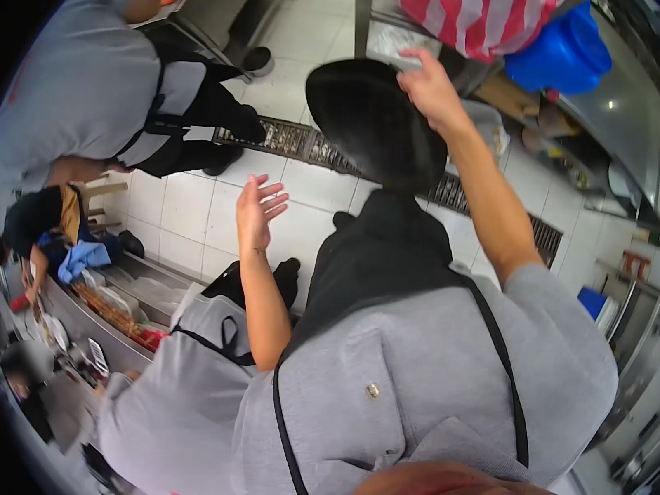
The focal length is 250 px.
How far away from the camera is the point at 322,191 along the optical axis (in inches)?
55.74

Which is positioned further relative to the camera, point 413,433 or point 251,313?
point 251,313

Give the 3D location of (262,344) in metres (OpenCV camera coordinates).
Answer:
(-0.119, 0.165, 0.403)

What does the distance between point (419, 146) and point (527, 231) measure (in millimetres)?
298

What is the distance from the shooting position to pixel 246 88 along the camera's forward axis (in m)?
1.206

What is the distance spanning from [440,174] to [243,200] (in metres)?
0.382

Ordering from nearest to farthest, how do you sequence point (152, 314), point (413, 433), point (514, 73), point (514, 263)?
point (413, 433) → point (514, 263) → point (514, 73) → point (152, 314)

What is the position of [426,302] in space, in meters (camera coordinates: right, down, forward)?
(0.089, 0.052, 0.220)

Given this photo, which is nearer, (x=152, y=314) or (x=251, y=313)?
(x=251, y=313)

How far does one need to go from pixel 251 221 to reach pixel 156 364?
1.418 feet

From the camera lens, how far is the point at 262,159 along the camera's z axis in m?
1.320

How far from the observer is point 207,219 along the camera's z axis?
1.422 meters

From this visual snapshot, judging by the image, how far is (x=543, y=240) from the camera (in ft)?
4.149

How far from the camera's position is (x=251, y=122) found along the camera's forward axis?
1264 mm

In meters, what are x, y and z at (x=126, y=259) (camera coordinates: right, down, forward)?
(-1.531, 0.071, 1.430)

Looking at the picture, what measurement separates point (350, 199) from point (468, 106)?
30.47 inches

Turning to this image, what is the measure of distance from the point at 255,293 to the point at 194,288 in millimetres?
846

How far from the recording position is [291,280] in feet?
4.236

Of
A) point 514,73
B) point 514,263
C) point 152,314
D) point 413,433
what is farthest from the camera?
point 152,314

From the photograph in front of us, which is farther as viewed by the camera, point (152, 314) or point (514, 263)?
point (152, 314)

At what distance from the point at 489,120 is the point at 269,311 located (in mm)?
947

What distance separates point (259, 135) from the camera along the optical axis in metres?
1.293

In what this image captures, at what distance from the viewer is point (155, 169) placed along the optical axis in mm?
816
